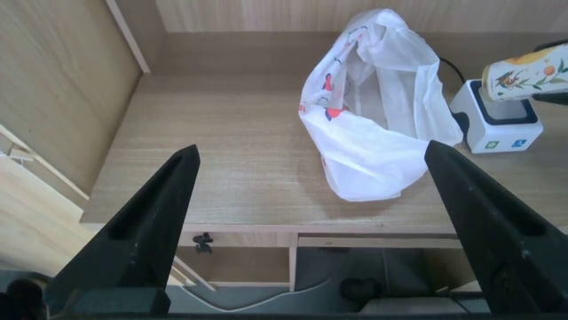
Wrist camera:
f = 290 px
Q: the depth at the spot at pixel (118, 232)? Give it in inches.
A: 3.4in
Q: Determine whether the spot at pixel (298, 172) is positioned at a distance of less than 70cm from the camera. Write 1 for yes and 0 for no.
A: 1
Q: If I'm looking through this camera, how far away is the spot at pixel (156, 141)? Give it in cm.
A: 50.6cm
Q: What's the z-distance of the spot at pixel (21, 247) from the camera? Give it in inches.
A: 28.1in
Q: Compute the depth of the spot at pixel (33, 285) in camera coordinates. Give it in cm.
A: 109.6cm
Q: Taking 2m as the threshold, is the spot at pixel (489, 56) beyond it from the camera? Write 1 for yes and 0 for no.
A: 0
